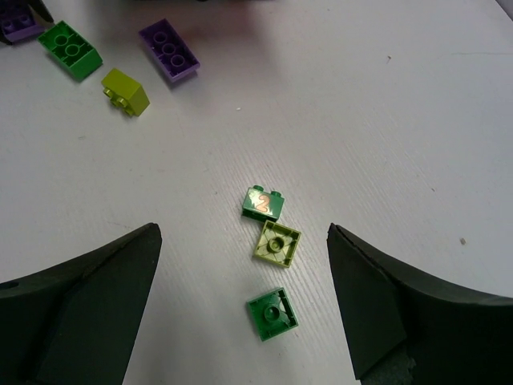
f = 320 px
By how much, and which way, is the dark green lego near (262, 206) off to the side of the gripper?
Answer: 1.1 cm right
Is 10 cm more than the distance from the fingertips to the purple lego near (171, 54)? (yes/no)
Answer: No
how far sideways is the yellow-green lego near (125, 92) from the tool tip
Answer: 11.2 cm left
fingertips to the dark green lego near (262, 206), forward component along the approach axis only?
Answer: 7.7 cm
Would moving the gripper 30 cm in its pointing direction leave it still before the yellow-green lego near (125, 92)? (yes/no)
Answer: No
